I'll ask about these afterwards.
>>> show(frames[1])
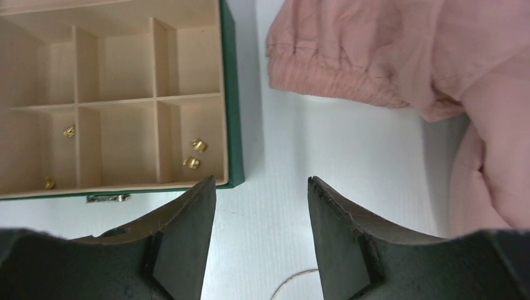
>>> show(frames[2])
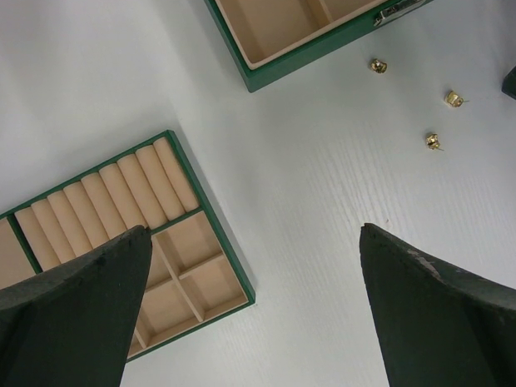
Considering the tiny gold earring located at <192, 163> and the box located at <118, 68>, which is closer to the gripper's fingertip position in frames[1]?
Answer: The tiny gold earring
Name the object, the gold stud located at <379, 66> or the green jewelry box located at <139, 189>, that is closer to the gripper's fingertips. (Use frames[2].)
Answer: The green jewelry box
